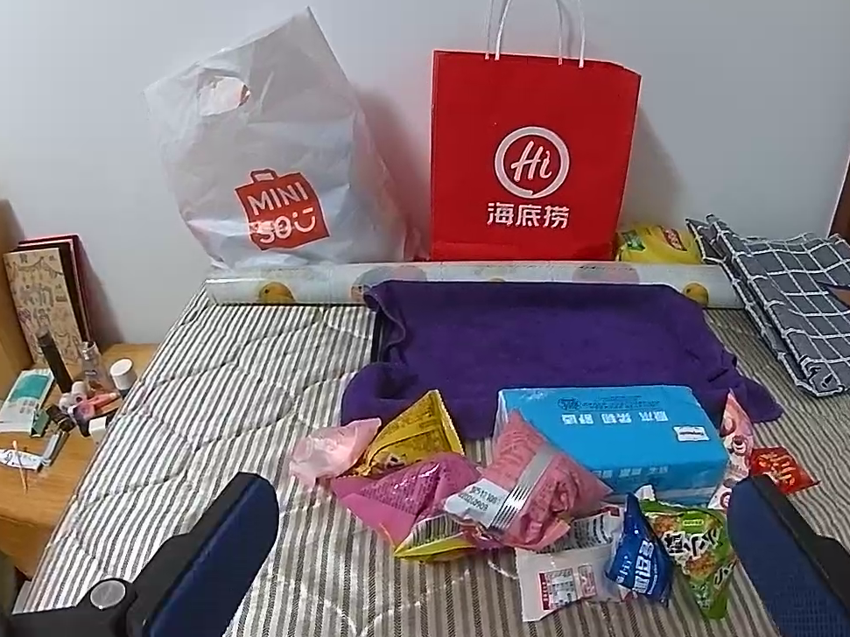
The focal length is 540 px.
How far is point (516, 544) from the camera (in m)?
0.276
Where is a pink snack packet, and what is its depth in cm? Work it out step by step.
Pixel: (530, 492)
Edge pixels: (490, 538), (561, 451)
Size in pixels = √((561 − 490)² + (538 − 451)²) = 112 px
Physical size ≈ 6.1 cm
Distance = focal length × physical size ÷ size in pixels = 540 × 6.1 ÷ 112 = 29.4 cm
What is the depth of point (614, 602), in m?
0.301
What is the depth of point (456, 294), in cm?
57.4
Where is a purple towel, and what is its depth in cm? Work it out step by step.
Pixel: (471, 342)
Edge pixels: (374, 358), (734, 364)
Size in pixels = √((734 − 374)² + (364 − 358)²) = 360 px
Physical size ≈ 33.6 cm
Distance = focal length × physical size ÷ size in pixels = 540 × 33.6 ÷ 360 = 50.4 cm
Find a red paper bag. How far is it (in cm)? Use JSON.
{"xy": [530, 136], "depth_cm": 57.3}
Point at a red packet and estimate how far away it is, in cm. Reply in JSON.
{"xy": [768, 460], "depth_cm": 38.7}
